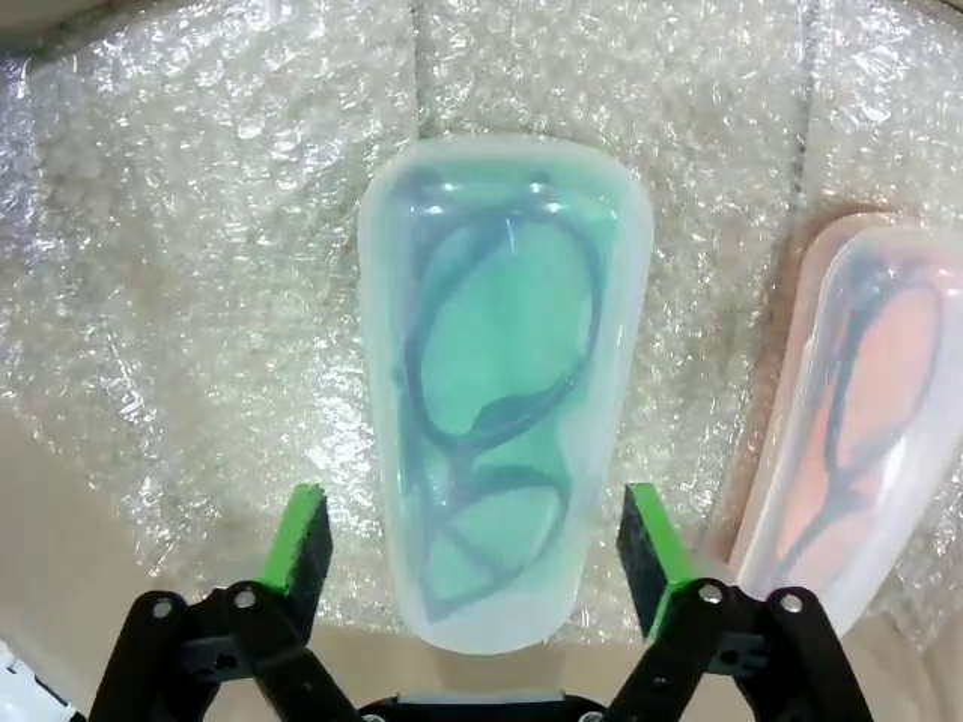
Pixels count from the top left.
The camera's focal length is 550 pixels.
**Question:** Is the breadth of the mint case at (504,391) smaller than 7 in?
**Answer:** yep

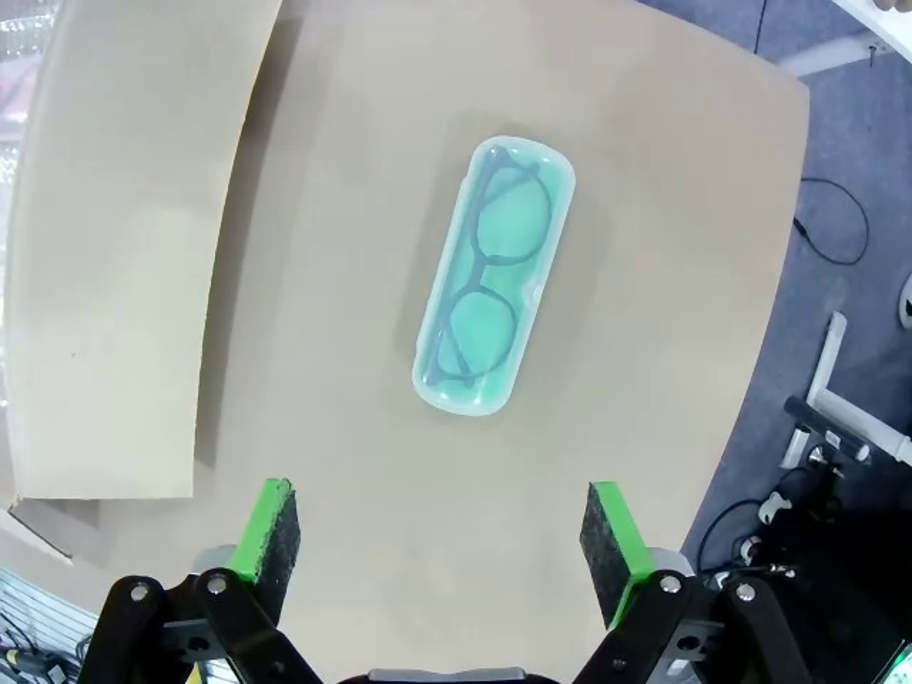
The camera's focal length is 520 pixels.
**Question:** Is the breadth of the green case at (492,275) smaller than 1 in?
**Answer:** nope

